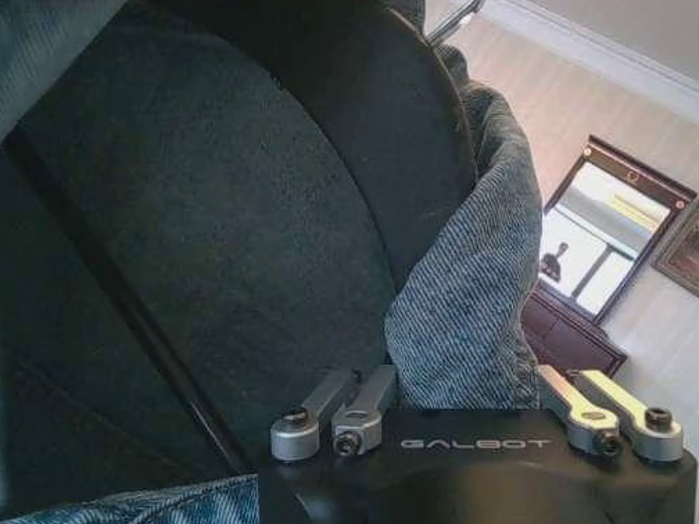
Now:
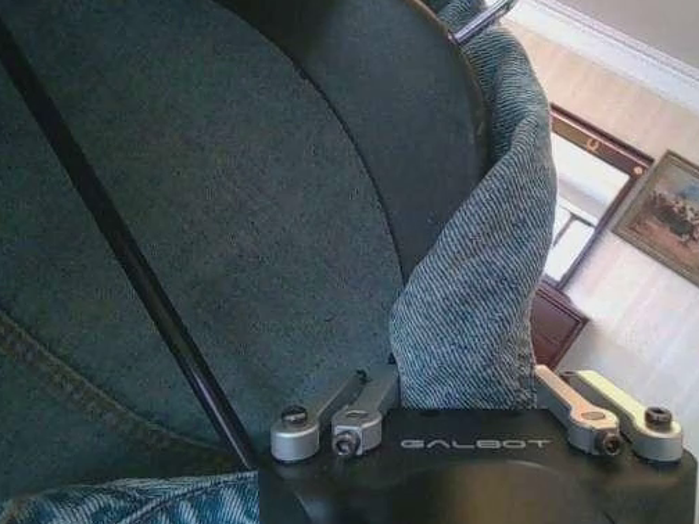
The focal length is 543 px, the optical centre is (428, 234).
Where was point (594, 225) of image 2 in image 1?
[633, 258]
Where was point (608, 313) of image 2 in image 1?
[647, 351]
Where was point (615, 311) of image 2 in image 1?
[655, 349]
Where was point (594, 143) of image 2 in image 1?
[634, 176]
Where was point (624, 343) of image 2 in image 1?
[664, 382]
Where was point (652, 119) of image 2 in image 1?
[695, 153]
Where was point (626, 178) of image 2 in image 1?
[667, 212]
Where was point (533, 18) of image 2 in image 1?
[573, 50]
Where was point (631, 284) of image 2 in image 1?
[672, 322]
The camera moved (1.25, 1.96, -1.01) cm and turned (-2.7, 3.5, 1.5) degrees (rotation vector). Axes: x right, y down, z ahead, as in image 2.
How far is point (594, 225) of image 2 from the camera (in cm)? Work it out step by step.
In image 1: (633, 258)
Lens distortion: small
Without the rotation = (633, 258) rotated by (2.7, -3.5, -1.5) degrees = (596, 227)
Shift in x = 596 - 594 = 2 px, too small to triangulate
Depth ~ 337.9 cm
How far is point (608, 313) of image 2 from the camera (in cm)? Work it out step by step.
In image 1: (647, 351)
Lens distortion: small
Without the rotation = (647, 351) rotated by (2.7, -3.5, -1.5) degrees = (610, 317)
Shift in y = 317 - 313 = 4 px, too small to triangulate
Depth ~ 329.8 cm
